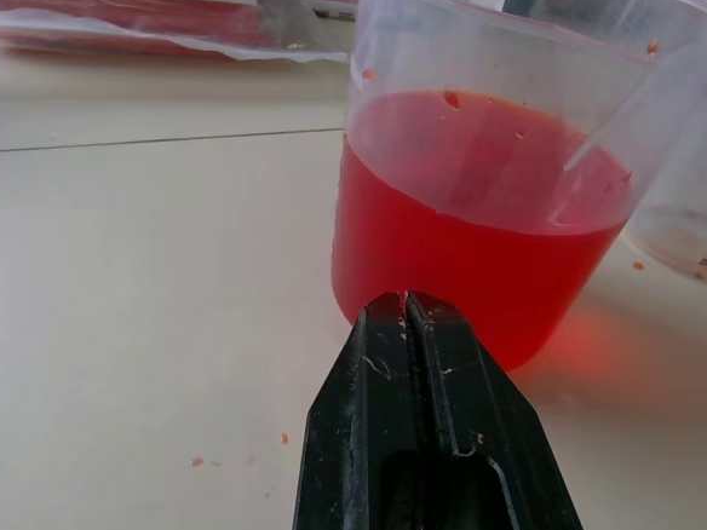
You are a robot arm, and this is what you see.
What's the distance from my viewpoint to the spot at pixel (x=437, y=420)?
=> 6.0 centimeters
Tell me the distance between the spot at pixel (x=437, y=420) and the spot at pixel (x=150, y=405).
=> 10.2 centimeters
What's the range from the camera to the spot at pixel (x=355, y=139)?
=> 12.5 centimeters
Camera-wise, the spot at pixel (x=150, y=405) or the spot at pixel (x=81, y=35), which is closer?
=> the spot at pixel (x=150, y=405)
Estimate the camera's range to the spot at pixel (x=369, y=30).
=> 11.0 centimeters
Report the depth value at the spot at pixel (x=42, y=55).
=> 30.1 centimeters
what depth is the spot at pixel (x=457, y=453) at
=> 5.6 centimeters
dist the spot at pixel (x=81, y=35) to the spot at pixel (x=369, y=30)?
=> 26.0 centimeters
